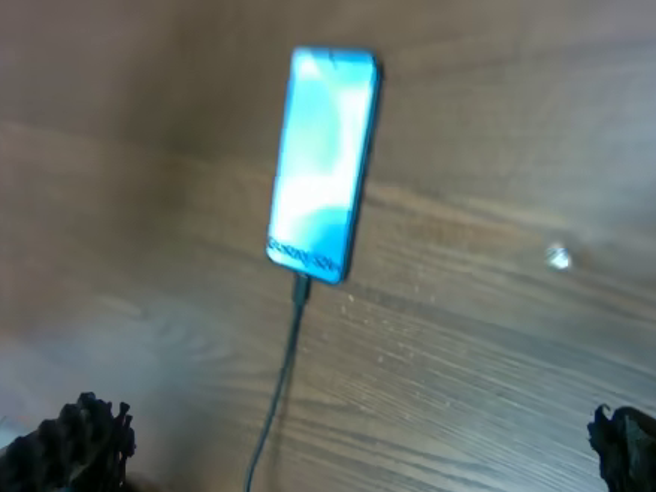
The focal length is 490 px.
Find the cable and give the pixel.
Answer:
(277, 389)

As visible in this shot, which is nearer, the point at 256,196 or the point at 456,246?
the point at 456,246

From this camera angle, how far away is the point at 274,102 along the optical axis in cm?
38.7

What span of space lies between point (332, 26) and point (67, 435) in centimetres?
33.1

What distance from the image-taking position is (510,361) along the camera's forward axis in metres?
0.28

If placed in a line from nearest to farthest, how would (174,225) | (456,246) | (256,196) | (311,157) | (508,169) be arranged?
1. (508,169)
2. (456,246)
3. (311,157)
4. (256,196)
5. (174,225)

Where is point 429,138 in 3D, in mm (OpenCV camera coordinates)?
(66, -69, 309)

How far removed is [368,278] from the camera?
34.4 centimetres

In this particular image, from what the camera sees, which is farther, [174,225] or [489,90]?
[174,225]

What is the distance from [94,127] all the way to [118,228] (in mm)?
114

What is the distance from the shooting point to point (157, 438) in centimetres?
51.2

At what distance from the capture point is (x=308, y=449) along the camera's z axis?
389 mm

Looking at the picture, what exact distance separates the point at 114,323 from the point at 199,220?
7.33 inches

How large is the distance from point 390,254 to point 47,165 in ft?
1.60

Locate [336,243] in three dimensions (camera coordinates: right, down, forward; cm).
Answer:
(0.7, -0.2, 34.7)

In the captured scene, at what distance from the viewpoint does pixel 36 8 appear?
60.7 centimetres

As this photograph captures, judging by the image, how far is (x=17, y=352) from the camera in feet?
2.30

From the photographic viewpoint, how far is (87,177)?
0.56 metres
